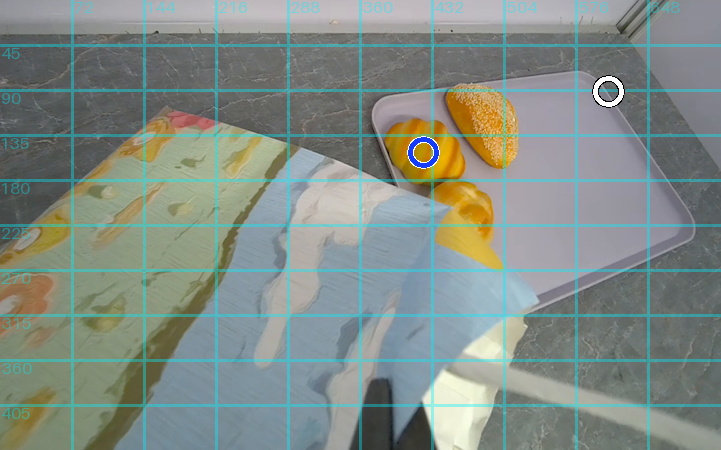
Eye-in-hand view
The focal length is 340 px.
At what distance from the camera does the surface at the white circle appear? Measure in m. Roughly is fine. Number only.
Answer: 0.51
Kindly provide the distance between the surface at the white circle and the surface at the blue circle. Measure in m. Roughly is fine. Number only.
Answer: 0.39
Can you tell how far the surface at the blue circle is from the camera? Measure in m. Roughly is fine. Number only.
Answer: 0.35
